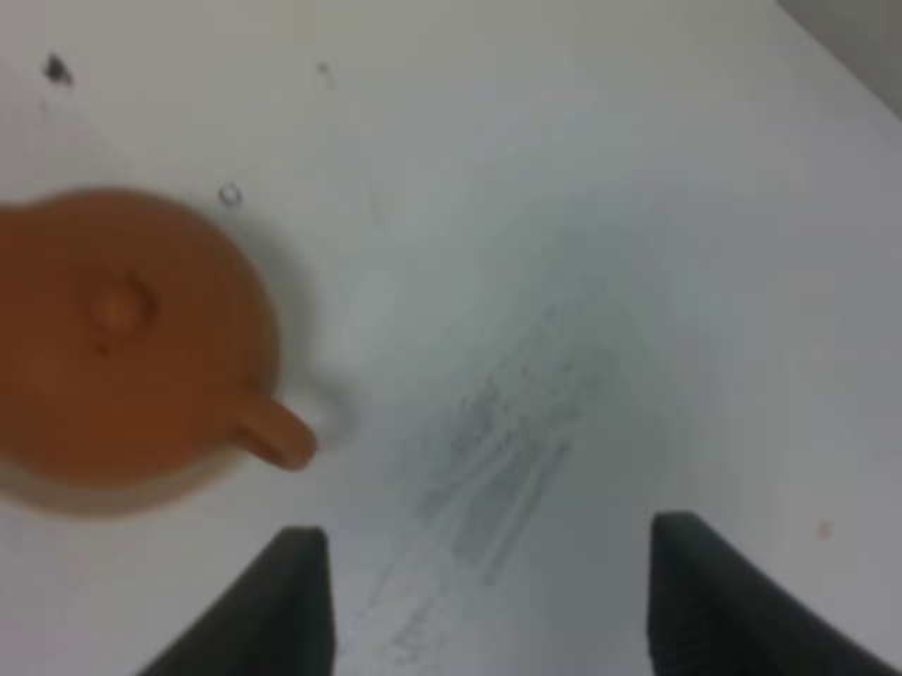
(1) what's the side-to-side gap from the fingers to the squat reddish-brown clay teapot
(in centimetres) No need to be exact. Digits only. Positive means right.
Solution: -8
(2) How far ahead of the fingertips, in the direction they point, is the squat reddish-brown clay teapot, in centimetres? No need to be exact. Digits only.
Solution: 11
